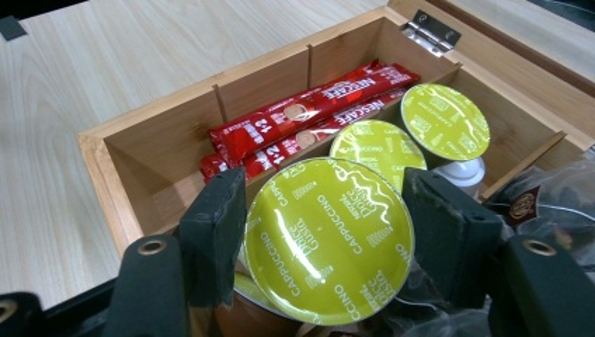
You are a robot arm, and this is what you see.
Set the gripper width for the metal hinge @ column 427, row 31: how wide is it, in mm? 20 millimeters
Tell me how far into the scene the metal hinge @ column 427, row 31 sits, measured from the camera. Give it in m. 0.215 meters
